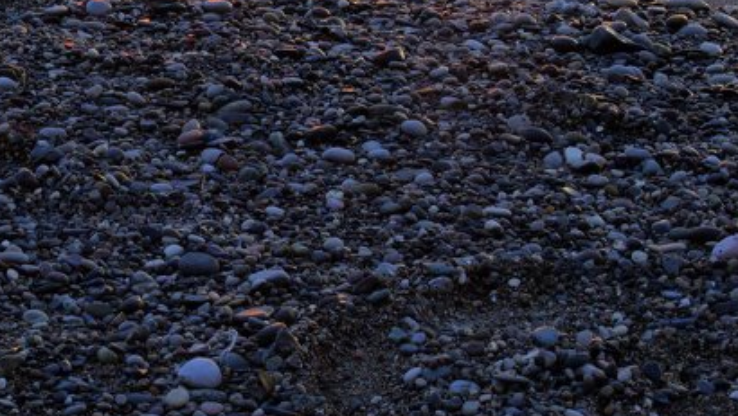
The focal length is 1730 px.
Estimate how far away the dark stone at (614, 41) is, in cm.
528.1
